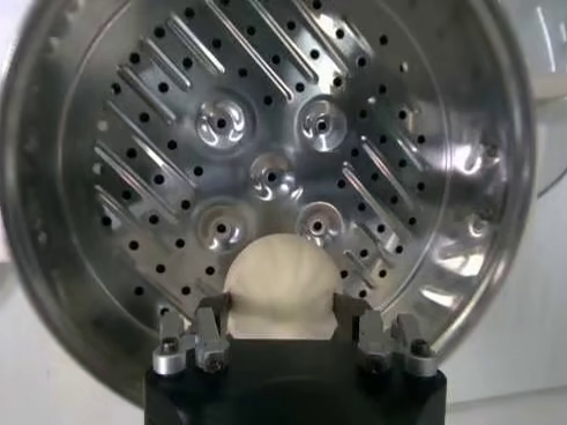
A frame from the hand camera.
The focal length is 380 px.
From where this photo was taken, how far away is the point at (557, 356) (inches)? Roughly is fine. The camera is separated from the point at (557, 356) by 22 in.
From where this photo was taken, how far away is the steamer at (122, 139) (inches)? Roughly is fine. The camera is separated from the steamer at (122, 139) by 9 in.
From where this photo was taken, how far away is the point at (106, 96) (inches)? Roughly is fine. The camera is separated from the point at (106, 96) by 9 in.
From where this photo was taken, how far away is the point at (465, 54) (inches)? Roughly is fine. The camera is separated from the point at (465, 54) by 10 in.
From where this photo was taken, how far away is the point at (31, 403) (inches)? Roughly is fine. The camera is separated from the point at (31, 403) by 16 in.
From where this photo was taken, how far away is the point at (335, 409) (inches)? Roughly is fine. The camera is separated from the point at (335, 409) by 5 in.
